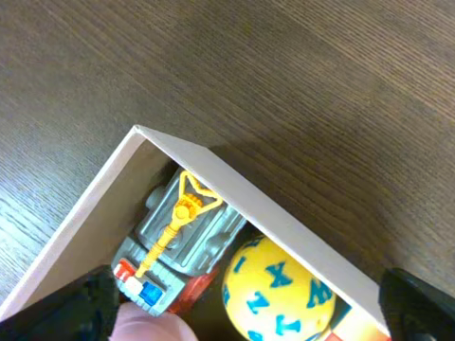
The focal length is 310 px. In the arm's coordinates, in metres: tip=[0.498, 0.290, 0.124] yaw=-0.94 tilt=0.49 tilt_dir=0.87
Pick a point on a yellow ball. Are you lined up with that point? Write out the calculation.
Yellow ball: pixel (279, 302)
Spot straight below the gripper: (269, 239)
Gap right in the image: about 0.005 m
Gap up in the image: about -0.029 m
Image right, in the arm's axes = (cos(yaw), sin(yaw)) = (cos(-0.94), sin(-0.94)) = (0.590, -0.808)
Image up, in the arm's axes = (-sin(yaw), cos(yaw)) = (0.808, 0.590)
Move = gap right * image right + gap up * image up = 0.005 * (0.590, -0.808) + (-0.029) * (0.808, 0.590) = (-0.020, -0.021) m
Goal = tip + move = (0.498, 0.290) + (-0.020, -0.021) = (0.478, 0.269) m
Distance to move = sqrt((-0.020)^2 + (-0.021)^2) = 0.029 m
Lined up (within 0.02 m)? 0.029 >= 0.02, so no
